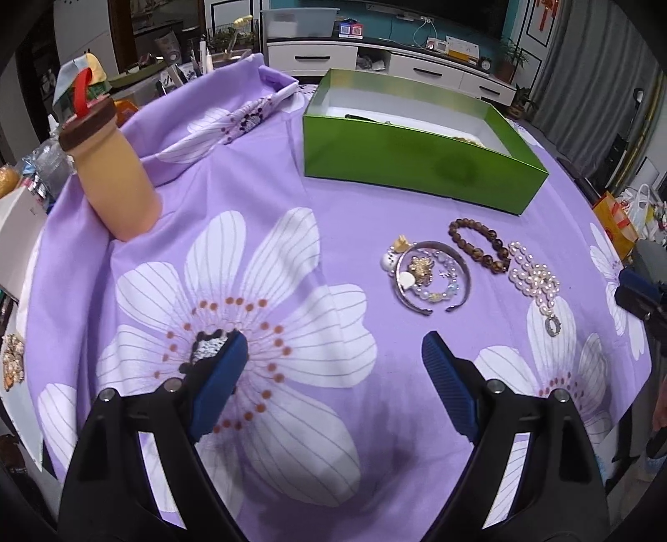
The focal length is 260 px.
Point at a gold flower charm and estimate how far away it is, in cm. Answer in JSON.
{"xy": [420, 268], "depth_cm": 19.2}
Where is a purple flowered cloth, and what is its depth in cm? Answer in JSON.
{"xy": [334, 439], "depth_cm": 13.3}
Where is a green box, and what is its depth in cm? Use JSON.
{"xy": [501, 176], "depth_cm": 21.8}
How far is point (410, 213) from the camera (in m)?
0.24
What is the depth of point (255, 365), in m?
0.16
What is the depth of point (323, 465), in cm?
12.2
